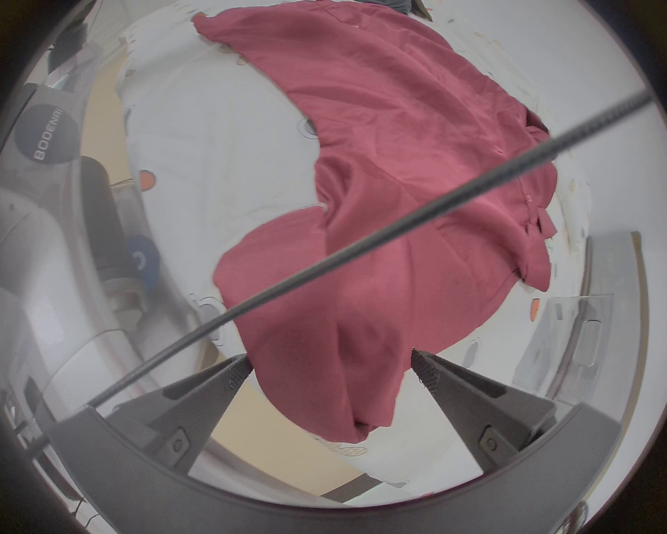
Q1. How far apart, point to point, are the surface at (x=273, y=168) and the surface at (x=427, y=163) in cm?
A1. 13.0 cm

Q2. How far from the camera would you say the surface at (x=419, y=407) is in cm?
A2. 14.3 cm

Q3. What is the depth value of the surface at (x=227, y=137) in cm?
A3. 11.6 cm

Q4. what depth is the surface at (x=444, y=140) at
Give it in cm.
A4. 14.8 cm

